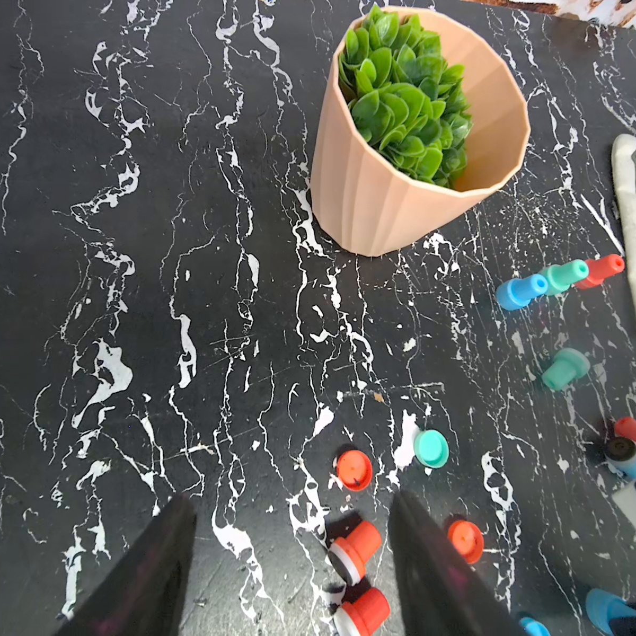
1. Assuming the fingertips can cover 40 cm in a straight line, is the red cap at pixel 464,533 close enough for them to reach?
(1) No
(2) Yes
(2) Yes
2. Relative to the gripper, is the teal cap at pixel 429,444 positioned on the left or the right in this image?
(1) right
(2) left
(1) right
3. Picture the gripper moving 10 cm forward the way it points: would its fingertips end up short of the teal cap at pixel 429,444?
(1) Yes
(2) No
(1) Yes
